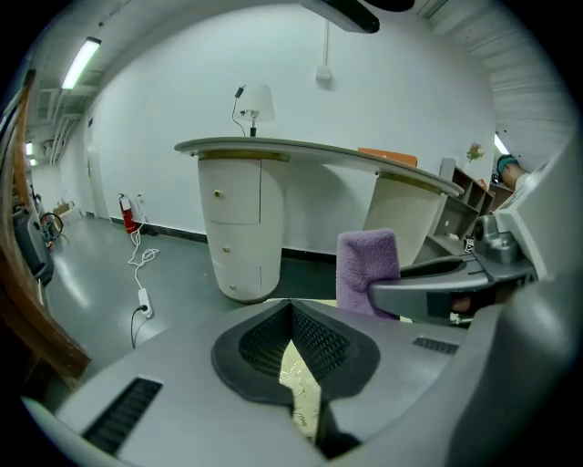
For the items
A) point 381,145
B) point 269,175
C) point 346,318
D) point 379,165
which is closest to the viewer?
point 346,318

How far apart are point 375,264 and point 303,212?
85.7 centimetres

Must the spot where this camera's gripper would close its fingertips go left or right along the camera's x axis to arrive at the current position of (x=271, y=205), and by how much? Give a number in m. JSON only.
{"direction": "left", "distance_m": 0.081}

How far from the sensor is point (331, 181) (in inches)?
33.11

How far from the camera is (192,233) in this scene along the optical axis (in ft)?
3.644

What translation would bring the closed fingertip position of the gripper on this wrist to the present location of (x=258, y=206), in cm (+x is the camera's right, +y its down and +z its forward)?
(-12.2, -15.0, 36.6)

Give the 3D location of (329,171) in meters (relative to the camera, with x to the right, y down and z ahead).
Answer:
(0.247, -0.393, 0.816)

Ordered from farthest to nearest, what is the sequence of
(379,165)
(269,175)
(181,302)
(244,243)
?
1. (181,302)
2. (244,243)
3. (269,175)
4. (379,165)

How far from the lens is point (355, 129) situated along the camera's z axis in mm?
691

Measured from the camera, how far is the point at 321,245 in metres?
1.047

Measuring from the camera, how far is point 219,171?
1.277 feet

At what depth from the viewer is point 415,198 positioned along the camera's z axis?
14.43 inches

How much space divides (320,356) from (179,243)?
145.4cm

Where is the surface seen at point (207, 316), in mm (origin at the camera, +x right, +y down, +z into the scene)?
(-431, 427, 589)

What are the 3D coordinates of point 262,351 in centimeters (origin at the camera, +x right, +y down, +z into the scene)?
(-1.7, 7.1, 6.7)

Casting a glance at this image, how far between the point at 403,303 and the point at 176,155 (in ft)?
4.631

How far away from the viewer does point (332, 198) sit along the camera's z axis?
88.5 cm

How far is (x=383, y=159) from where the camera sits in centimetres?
31.2

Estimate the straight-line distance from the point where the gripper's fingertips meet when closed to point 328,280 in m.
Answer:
0.903

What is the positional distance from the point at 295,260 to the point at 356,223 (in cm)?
54.7

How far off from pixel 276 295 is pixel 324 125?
1.074 metres

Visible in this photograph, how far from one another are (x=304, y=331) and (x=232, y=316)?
0.048m

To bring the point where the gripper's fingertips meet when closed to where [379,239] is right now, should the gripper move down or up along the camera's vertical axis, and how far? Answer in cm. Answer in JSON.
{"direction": "up", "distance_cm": 4.9}

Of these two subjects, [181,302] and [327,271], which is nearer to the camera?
[181,302]

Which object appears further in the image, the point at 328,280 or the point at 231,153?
the point at 328,280

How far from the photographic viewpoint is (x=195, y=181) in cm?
91.2

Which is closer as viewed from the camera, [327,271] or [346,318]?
[346,318]
